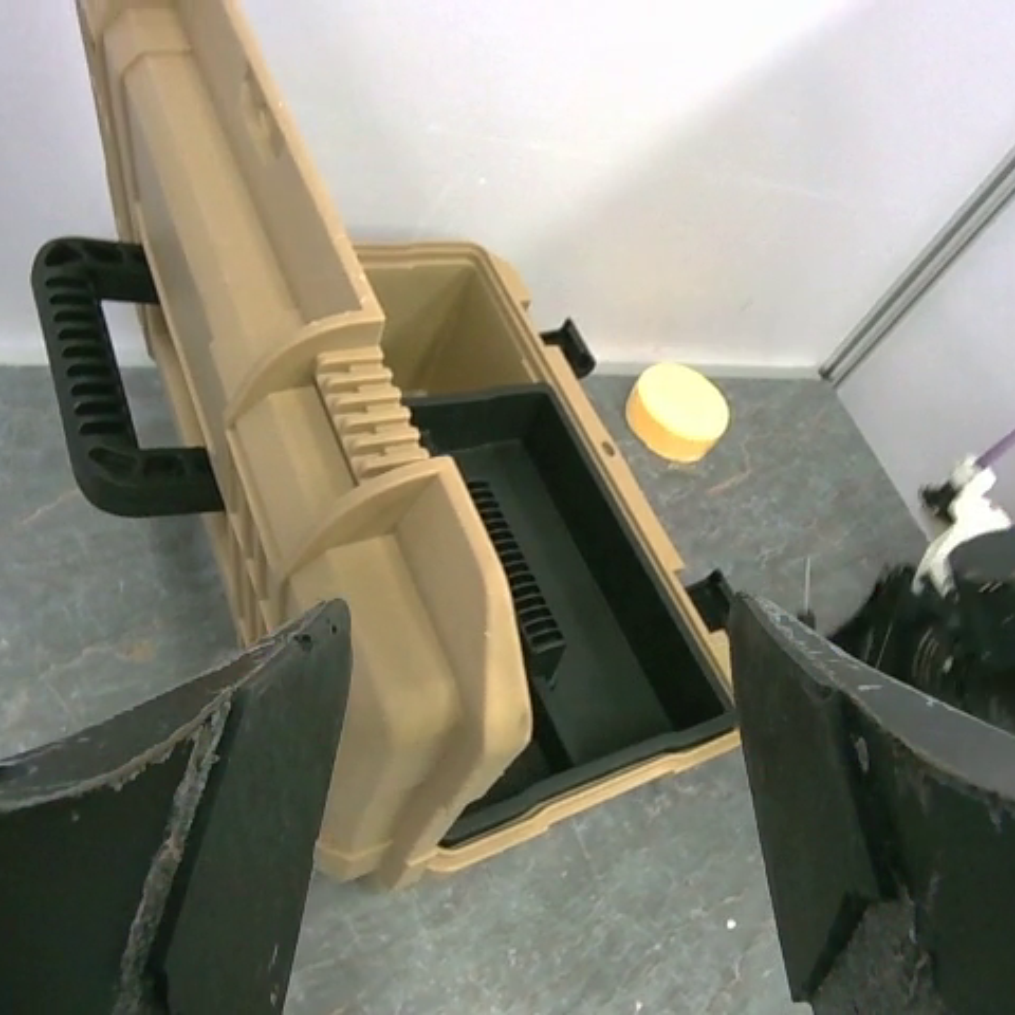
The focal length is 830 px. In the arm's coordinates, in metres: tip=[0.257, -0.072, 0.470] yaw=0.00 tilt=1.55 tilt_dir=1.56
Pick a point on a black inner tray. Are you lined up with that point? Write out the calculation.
Black inner tray: pixel (624, 688)
Spot straight below the gripper: (279, 1003)
Offset right in the image ≈ 0.174 m
Offset up in the image ≈ 0.169 m
Image right, in the arm's axes = (cos(yaw), sin(yaw)) = (cos(0.00), sin(0.00)) = (1.000, 0.000)
Image up, in the arm's axes = (-sin(yaw), cos(yaw)) = (0.000, 1.000)
Move = offset right × image right + offset up × image up = 0.174 × (1.000, 0.000) + 0.169 × (0.000, 1.000) = (0.174, 0.169) m
Goal = tip + move = (0.257, -0.072) + (0.174, 0.169) = (0.431, 0.097) m
Distance to move = √(0.174² + 0.169²) = 0.243 m
Lined up (within 0.02 m)? 0.243 ≥ 0.02, so no
